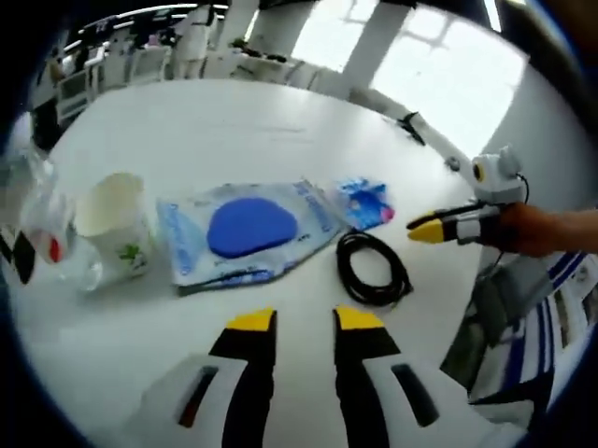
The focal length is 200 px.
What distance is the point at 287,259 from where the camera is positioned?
21.6 cm

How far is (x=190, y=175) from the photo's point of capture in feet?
0.831

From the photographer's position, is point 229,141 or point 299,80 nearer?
point 229,141

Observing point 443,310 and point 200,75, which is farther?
point 200,75

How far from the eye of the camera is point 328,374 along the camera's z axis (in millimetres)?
151

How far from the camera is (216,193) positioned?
0.229 metres

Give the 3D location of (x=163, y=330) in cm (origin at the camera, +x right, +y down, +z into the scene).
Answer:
(-12.8, 9.7, 12.4)

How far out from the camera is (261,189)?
265 millimetres

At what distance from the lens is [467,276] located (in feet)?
1.114

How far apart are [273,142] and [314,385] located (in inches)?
16.53

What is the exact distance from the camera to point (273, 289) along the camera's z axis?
19.5 centimetres

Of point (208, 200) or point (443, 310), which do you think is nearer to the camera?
point (208, 200)

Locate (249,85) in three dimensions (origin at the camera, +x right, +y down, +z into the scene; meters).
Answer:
(-0.257, -0.631, 0.719)

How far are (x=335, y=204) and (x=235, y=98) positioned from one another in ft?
1.713

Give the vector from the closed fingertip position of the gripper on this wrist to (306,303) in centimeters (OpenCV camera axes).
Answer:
(0.3, 3.4, 7.2)

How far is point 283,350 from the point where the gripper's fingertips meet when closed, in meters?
0.077

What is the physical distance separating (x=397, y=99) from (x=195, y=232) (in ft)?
9.373

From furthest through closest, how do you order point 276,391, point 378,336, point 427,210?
point 427,210 → point 276,391 → point 378,336

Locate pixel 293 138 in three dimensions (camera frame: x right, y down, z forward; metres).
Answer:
(-0.027, -0.201, 0.440)

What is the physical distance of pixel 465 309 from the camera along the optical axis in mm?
268

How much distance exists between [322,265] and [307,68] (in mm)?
3251

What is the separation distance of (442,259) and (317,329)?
0.323 metres

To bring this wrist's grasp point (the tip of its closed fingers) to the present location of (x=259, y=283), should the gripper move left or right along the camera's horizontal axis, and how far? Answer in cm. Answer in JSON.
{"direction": "left", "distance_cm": 4.5}

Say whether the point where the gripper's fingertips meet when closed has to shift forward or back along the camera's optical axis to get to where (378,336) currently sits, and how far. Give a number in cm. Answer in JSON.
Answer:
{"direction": "back", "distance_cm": 4.4}

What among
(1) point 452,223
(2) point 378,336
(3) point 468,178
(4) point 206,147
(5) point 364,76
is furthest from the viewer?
(5) point 364,76

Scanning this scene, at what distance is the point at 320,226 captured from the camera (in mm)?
263

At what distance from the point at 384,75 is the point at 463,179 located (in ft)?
6.322
